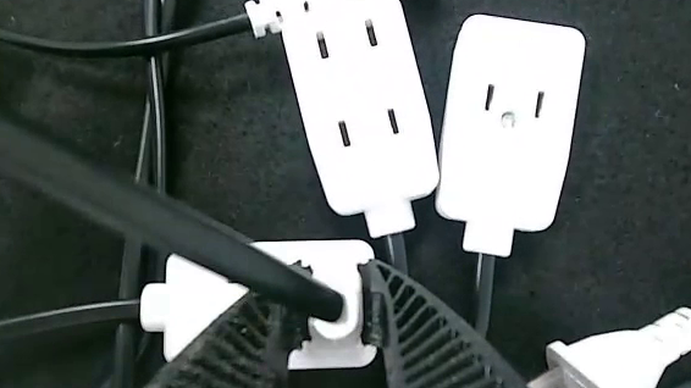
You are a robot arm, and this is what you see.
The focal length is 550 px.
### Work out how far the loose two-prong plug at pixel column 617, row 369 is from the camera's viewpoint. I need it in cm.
Its depth is about 12.9 cm.

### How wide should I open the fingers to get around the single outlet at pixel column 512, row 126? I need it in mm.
My estimate is 29 mm.

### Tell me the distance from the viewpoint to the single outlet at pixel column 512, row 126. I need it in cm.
The depth is 13.0 cm.

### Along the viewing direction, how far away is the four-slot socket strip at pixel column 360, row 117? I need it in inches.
Maybe 5.1 in.

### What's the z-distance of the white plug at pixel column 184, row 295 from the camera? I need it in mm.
Its depth is about 121 mm.

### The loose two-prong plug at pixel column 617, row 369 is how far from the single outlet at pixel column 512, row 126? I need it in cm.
Looks like 6.1 cm.

